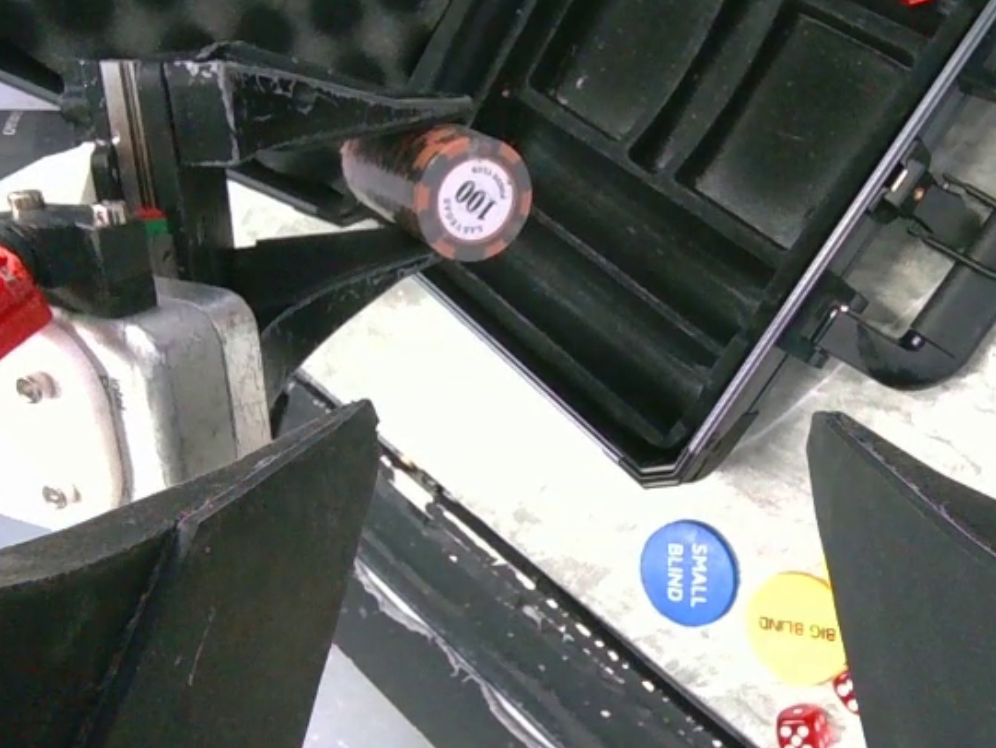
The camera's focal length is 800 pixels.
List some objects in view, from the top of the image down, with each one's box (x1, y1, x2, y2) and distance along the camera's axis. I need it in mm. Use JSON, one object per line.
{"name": "blue small blind button", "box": [641, 520, 738, 626], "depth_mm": 379}
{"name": "yellow big blind button", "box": [747, 573, 847, 685], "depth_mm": 355}

